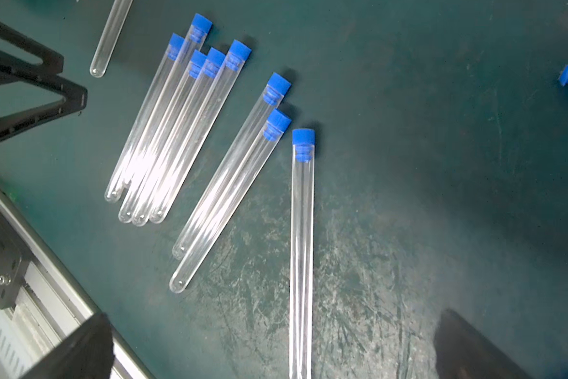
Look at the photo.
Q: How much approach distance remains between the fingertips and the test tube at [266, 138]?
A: The test tube at [266, 138] is 0.160 meters ahead.
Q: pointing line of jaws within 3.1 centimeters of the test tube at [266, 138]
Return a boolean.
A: True
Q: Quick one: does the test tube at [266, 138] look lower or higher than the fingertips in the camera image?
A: In the camera image, the test tube at [266, 138] appears higher than the fingertips.
